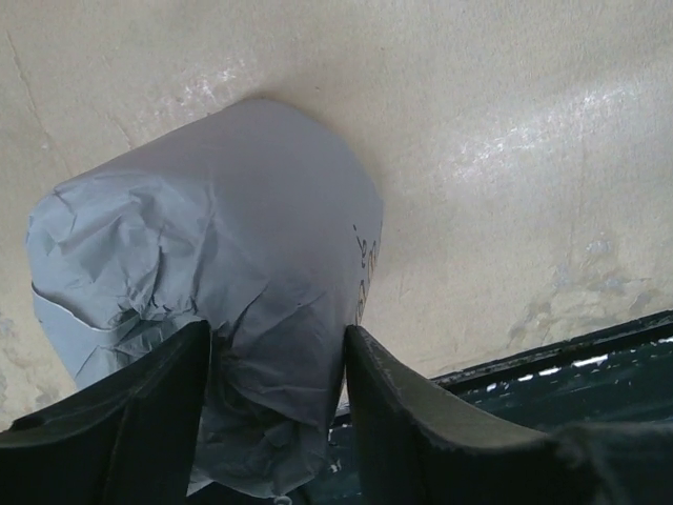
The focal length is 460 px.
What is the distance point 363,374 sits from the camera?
106mm

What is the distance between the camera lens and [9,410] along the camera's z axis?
313mm

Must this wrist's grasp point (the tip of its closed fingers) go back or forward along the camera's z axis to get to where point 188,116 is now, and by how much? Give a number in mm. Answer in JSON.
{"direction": "forward", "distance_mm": 73}

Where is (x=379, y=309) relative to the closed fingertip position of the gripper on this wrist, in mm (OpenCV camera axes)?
(44, 8, 120)

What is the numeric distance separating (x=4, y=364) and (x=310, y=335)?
0.940 ft

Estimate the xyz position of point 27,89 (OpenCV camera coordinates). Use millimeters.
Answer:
(-155, -82, 214)

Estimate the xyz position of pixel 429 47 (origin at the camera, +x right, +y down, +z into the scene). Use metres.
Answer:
(0.041, -0.091, 0.206)

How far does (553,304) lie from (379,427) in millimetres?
209

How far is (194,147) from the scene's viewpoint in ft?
0.44

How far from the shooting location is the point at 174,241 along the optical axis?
0.12 m

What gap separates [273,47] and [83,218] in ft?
0.42

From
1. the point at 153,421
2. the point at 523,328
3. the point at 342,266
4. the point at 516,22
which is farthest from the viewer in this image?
the point at 523,328

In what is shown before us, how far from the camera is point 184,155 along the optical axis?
129 mm

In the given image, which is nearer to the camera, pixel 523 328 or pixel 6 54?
pixel 6 54

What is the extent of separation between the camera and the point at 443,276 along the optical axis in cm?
25.7

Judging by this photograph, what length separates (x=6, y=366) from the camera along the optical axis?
295mm

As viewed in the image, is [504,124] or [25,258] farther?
[25,258]

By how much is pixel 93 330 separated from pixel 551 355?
25.1cm

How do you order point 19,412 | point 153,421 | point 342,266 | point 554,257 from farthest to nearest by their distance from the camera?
point 19,412 > point 554,257 > point 342,266 > point 153,421

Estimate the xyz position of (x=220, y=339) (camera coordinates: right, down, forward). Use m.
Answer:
(-0.032, 0.024, 0.121)

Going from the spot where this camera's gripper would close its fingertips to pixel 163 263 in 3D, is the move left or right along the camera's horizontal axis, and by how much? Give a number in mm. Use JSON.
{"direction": "left", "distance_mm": 26}

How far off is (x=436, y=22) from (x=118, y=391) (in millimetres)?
193

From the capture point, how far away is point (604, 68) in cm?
20.9

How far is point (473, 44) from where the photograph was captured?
0.673ft

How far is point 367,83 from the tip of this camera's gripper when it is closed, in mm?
127

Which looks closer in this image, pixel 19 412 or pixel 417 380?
pixel 417 380

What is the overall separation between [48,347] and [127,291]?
0.726 feet
